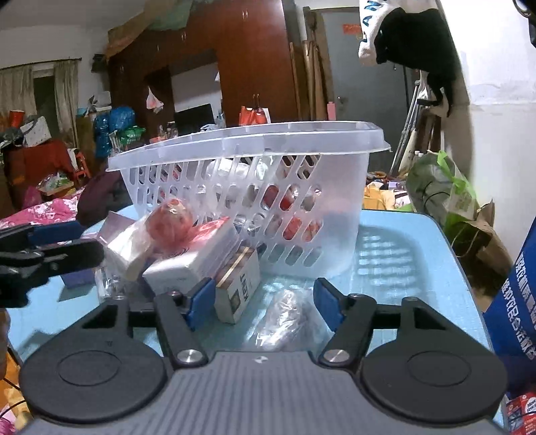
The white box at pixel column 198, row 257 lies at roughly 16.8 cm from the camera.
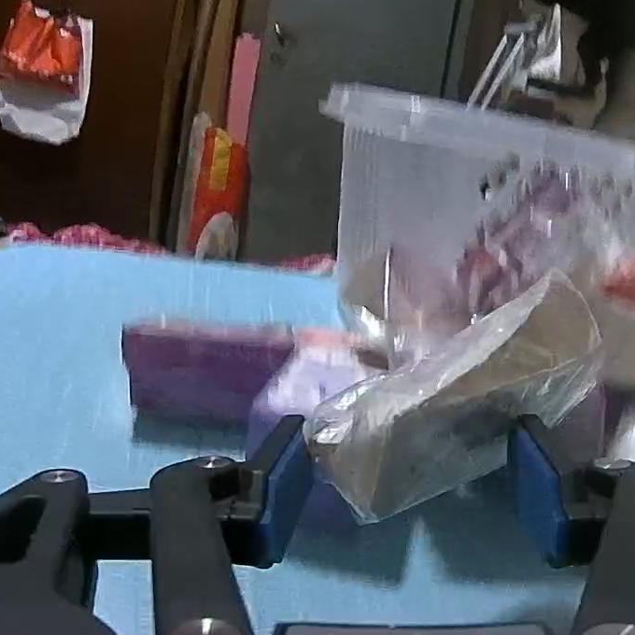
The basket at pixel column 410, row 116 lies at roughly 28.6 cm from the camera.
